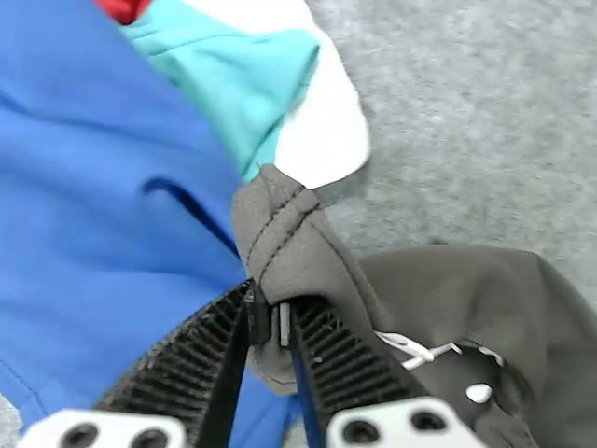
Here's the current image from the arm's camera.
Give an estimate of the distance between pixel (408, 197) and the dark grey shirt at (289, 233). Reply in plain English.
My estimate is 10.7 centimetres.
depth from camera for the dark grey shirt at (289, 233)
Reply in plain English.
It's about 12.1 centimetres away.
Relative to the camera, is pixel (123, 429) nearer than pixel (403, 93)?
Yes.
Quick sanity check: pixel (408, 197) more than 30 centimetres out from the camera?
No.
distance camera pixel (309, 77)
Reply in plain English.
Somewhere near 18.6 centimetres.
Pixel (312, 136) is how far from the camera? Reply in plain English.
The camera is 18.7 centimetres from pixel (312, 136).
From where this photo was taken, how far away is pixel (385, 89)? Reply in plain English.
Its depth is about 20.6 centimetres.
